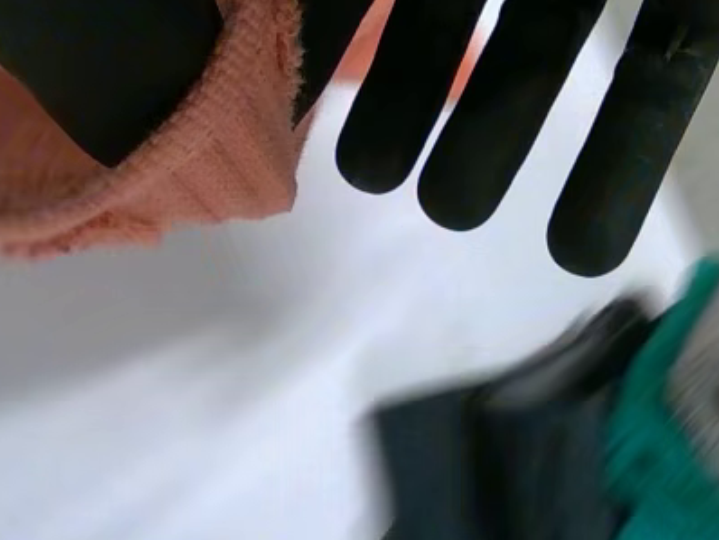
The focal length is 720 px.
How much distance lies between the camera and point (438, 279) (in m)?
0.332

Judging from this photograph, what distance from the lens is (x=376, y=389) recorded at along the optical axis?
0.285m

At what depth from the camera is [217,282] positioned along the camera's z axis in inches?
9.67

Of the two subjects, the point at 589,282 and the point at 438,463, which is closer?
the point at 438,463

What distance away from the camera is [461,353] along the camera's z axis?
328mm

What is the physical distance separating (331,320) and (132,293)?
8.1 centimetres

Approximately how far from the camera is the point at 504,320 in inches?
14.28

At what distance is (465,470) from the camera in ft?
0.884

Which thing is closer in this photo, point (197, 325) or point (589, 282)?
point (197, 325)

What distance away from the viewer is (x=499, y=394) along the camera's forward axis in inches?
11.83

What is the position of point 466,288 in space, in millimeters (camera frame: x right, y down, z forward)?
(52, 9, 347)

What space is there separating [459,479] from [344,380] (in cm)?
5.7

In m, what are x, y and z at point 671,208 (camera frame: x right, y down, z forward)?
(0.270, -0.053, 0.611)

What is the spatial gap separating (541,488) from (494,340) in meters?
0.106

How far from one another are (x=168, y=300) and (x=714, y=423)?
0.187m

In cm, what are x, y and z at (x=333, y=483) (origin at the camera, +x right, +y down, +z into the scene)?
(-0.9, 7.8, 26.2)

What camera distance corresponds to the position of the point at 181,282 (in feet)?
0.776

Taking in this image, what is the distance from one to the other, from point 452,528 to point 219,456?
89 millimetres

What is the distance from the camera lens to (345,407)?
0.894 feet

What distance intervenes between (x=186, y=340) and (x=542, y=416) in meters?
0.128
